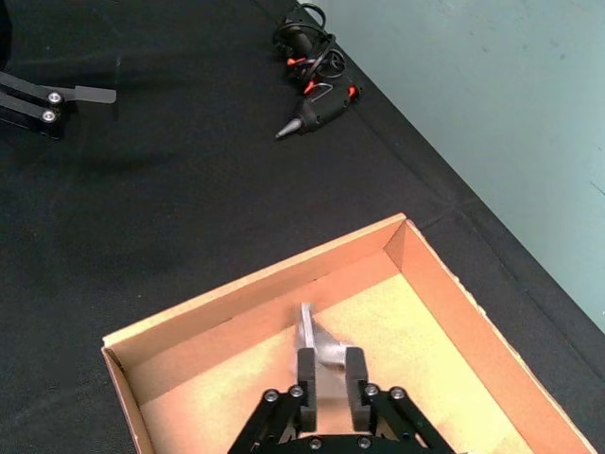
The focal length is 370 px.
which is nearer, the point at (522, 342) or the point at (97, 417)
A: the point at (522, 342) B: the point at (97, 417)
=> B
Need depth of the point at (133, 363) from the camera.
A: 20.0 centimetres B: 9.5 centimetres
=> A
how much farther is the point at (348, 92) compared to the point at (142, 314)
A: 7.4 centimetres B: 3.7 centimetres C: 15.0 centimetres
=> C
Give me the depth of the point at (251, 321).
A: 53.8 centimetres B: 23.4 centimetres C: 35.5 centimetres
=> B
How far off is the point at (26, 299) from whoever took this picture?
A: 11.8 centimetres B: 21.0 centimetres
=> B
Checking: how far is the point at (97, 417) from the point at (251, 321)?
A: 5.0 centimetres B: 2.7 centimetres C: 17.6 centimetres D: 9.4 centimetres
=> D
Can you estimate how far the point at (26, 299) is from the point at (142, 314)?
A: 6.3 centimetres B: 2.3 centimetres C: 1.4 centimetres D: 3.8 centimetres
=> A
